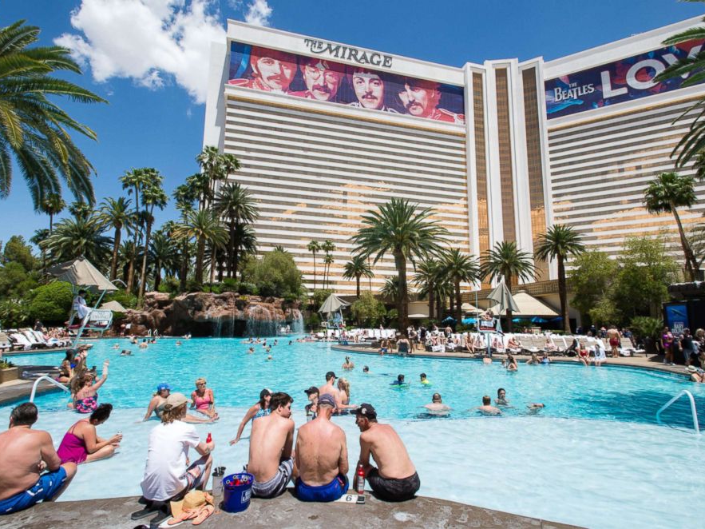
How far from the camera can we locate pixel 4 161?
14.1m

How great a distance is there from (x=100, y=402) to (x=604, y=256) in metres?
50.4

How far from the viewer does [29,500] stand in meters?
4.02

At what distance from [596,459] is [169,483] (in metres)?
7.18

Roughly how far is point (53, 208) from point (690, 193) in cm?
7126

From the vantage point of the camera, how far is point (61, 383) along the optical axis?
12.7 metres

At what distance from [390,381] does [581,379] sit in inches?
311

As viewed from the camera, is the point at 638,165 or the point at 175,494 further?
the point at 638,165

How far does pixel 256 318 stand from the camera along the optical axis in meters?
42.9

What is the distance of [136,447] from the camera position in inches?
300

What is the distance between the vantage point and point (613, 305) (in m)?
40.7

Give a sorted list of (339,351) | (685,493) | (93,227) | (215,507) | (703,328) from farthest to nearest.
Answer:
(93,227)
(339,351)
(703,328)
(685,493)
(215,507)

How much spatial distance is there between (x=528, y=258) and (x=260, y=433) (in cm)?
8008

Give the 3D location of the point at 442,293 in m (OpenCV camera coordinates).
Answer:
(12.16, 3.92, 53.27)

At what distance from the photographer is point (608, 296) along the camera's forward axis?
1659 inches

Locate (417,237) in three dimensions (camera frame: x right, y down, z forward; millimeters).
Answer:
(4922, -2051, 30084)

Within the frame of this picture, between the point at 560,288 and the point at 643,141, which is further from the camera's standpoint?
the point at 643,141

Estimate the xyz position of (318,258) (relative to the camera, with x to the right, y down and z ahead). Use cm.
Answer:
(-673, -122, 7880)

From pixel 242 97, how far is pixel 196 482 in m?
85.6

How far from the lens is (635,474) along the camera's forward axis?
6465 millimetres

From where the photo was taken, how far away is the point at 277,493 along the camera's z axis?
4379 millimetres

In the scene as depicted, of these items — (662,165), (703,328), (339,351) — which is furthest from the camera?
(662,165)

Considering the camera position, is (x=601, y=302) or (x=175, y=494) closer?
(x=175, y=494)
